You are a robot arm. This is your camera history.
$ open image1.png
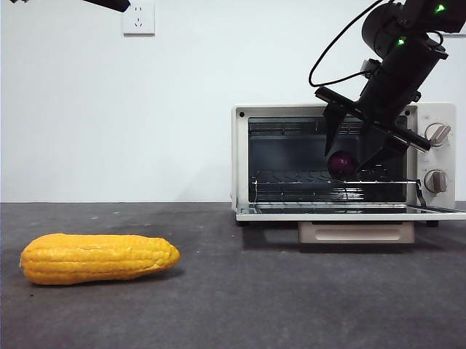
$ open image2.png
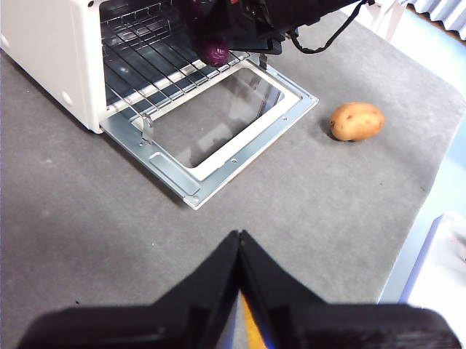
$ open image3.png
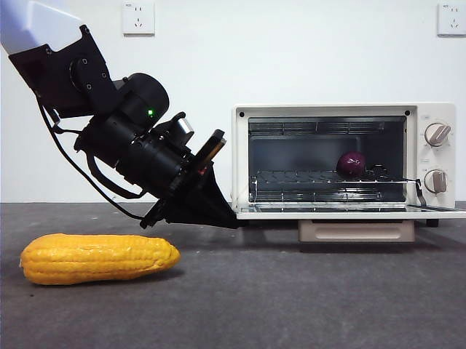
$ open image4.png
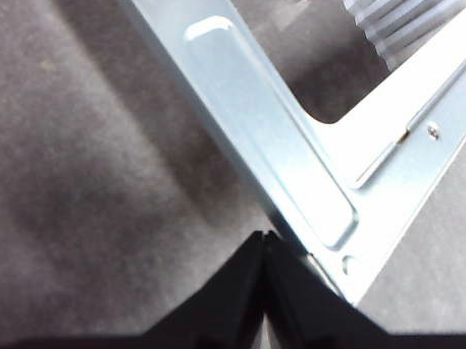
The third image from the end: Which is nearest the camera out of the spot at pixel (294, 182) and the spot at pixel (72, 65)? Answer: The spot at pixel (72, 65)
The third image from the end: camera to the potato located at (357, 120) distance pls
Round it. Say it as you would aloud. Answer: Fifty-two centimetres
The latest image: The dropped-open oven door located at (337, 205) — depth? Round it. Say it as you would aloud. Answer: Thirteen centimetres
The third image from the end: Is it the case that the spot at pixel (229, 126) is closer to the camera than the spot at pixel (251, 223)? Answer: No
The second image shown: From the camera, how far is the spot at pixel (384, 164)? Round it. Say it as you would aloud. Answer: Fifty-six centimetres
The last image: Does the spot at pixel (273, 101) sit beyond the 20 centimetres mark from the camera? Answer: No
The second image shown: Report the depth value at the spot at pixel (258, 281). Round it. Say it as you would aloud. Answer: Nine centimetres
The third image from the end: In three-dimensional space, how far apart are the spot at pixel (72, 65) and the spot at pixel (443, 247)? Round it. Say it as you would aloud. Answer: Fifty-four centimetres
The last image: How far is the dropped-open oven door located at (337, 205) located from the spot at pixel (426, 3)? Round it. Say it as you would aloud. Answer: Twenty-three centimetres
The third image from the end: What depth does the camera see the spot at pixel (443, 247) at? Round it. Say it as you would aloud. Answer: Forty-nine centimetres
